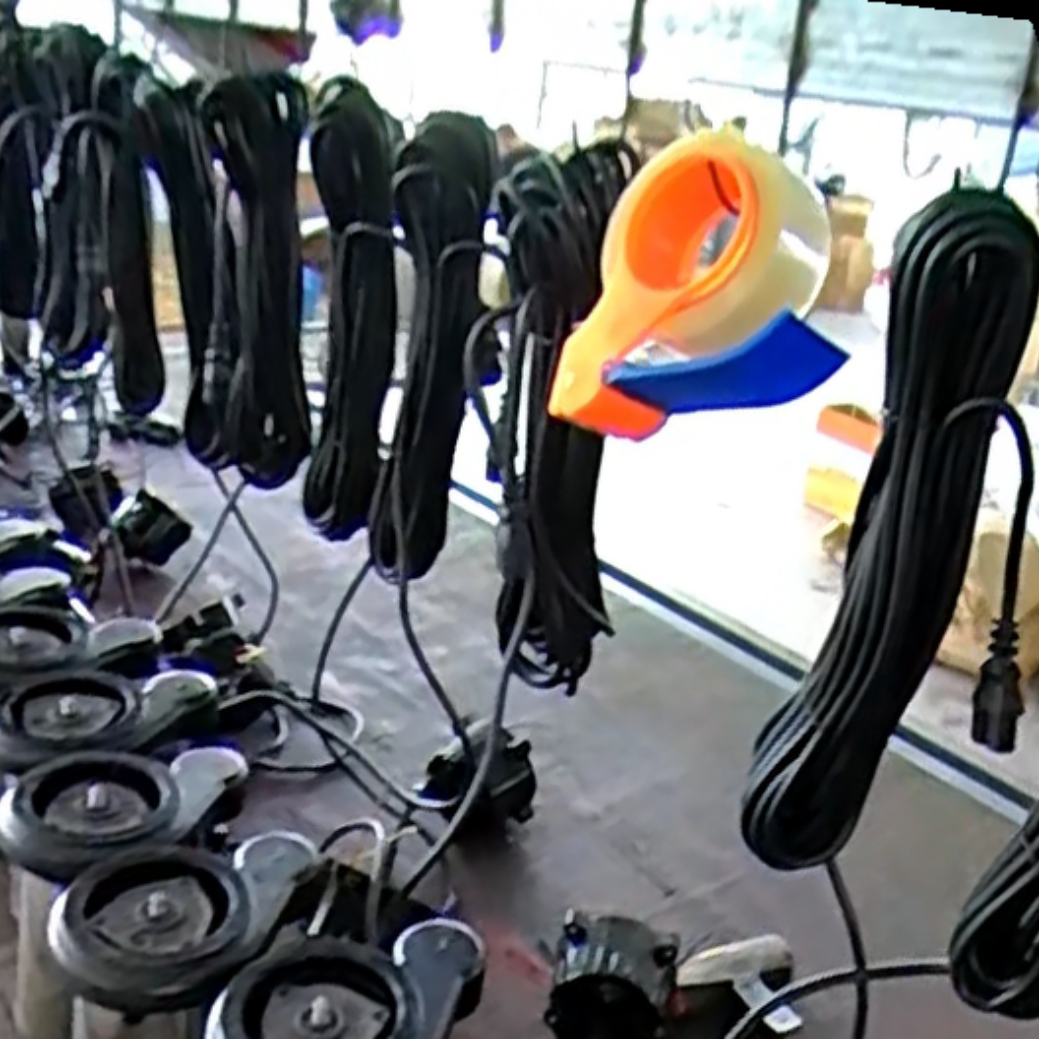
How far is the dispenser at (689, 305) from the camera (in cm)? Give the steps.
Edge pixels: (699, 129), (697, 411)
Physical span ≈ 15.0 cm
Apparent span = √((699 - 697)² + (411 - 129)²) = 282 px
Focal length ≈ 1210 px
Distance from the camera = focal length × physical span / apparent span = 1210 × 15.0 / 282 = 64.4 cm
